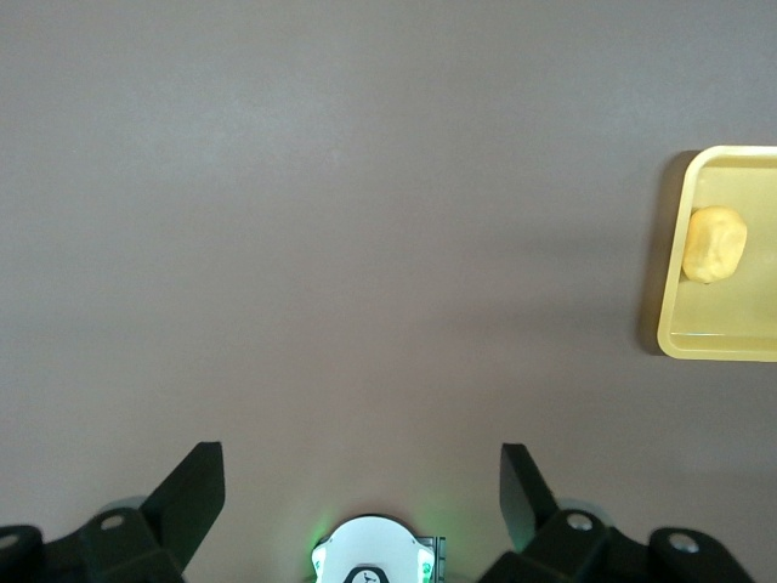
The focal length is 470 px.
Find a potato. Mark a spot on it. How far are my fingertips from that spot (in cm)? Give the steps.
Where the fingertips would meet: at (362, 474), depth ≈ 16.4 cm
Potato: at (716, 239), depth ≈ 54.2 cm
Forward = object depth − fingertip depth = 54.2 − 16.4 = 37.8 cm
Right of the fingertips ≈ 38.7 cm
Down from the fingertips ≈ -12.8 cm
Straight-line distance = √(forward² + right² + down²) = √(37.8² + 38.7² + (-12.8)²) = 55.6 cm
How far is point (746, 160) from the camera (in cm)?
55.0
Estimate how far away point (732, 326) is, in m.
0.61
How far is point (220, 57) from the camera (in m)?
0.56
